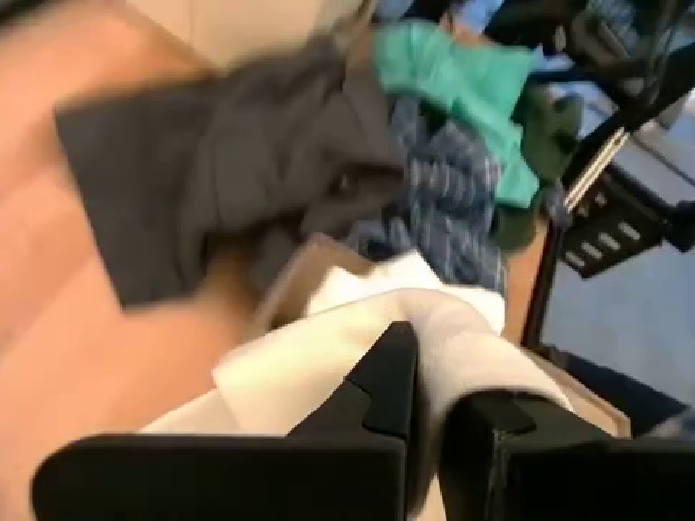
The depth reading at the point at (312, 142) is 447 millimeters.
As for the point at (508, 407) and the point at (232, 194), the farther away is the point at (232, 194).
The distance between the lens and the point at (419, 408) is 88 millimeters.
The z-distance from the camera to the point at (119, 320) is 456 millimeters.
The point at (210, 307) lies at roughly 497 millimeters from the camera.
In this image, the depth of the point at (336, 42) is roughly 519 millimeters.
